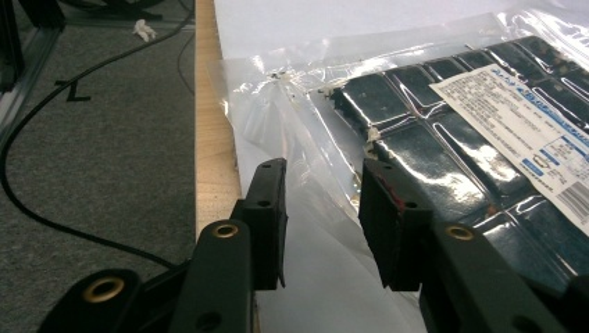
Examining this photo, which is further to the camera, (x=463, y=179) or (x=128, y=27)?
(x=128, y=27)

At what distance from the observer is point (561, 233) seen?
0.119 m

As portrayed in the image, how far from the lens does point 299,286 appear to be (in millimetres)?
111

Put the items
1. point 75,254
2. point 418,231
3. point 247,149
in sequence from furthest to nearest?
point 75,254 > point 247,149 > point 418,231

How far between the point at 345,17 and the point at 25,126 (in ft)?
3.235

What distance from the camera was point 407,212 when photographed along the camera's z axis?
0.072m

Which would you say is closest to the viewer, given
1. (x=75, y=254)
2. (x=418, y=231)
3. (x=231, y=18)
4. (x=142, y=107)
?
(x=418, y=231)

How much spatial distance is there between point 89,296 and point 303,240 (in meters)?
0.080

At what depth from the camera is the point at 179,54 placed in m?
1.058

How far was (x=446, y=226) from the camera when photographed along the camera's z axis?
0.070 m

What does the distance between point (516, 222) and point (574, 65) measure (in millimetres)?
142

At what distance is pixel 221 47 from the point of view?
0.181 metres

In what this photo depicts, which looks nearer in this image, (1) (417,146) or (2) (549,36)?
(1) (417,146)

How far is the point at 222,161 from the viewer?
144 mm

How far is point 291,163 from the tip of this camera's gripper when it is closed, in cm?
2.9

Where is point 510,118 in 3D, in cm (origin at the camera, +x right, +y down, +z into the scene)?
(11.1, -2.4, 15.2)

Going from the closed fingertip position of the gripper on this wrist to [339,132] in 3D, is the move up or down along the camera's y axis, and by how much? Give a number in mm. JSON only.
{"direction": "up", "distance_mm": 23}

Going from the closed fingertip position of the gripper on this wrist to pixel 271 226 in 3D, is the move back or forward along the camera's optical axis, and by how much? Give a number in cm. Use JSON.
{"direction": "back", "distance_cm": 3.9}

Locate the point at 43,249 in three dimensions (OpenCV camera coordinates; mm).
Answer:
(-553, 185, 661)

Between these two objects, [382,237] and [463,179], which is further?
[463,179]

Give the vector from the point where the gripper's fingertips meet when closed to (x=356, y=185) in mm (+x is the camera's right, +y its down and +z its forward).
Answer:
(16, 1, 15)

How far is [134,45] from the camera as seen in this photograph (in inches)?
41.47

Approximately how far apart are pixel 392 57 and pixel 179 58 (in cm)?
101.5

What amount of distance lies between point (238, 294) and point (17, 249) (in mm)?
863

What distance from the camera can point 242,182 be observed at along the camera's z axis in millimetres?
134

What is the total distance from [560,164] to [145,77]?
1077mm

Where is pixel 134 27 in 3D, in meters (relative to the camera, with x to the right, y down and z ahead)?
(-0.591, -0.517, 1.108)
